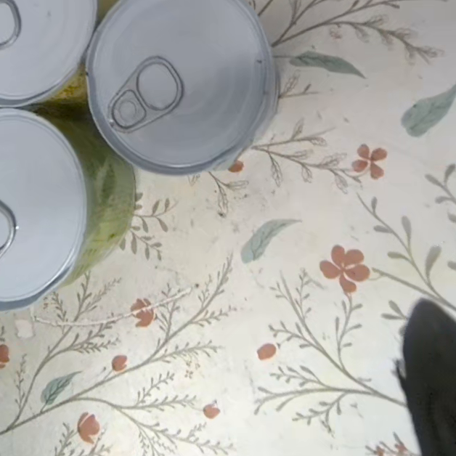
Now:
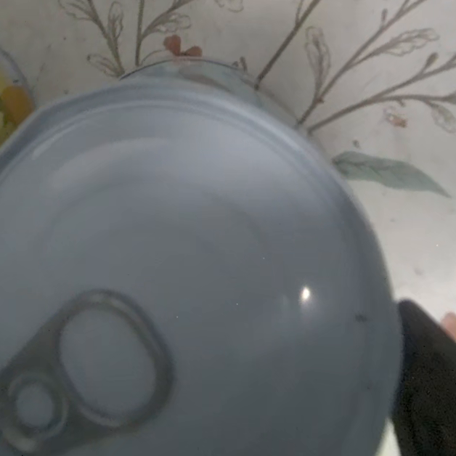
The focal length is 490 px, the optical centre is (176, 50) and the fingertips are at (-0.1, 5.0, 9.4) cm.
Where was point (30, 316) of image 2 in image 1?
[128, 69]
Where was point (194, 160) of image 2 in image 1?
[201, 7]
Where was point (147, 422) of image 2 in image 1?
[172, 112]
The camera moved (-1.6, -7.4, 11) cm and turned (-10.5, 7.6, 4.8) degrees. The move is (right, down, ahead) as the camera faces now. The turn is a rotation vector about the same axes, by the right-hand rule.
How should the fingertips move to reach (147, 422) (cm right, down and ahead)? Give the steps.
Match in image 1: (172, 112)
Lens distortion: small
Corrected for the turn = (172, 112) rotated by (10.5, -7.6, -4.8) degrees = (108, 25)
Shift in y = 25 - 422 = -397 px
Pixels from centre = 25 - 50 = -25 px
Depth = (focal length * move down - pixels from centre * move ahead) / shift = (490 * (-7.4) - (-25) * 11) / (-397) = (-3626 - (-275)) / (-397) = -3351 / (-397) = 8.4 cm
Right of the camera: about -0.5 cm
Down from the camera: about 6.0 cm
From the fingertips = (right, down, depth) - fingertips = (-0.5, 6.0, 8.4) - (-0.1, 5.0, 9.4) = (-0.4, 1.0, -1.0) cm
Between the fingers? yes
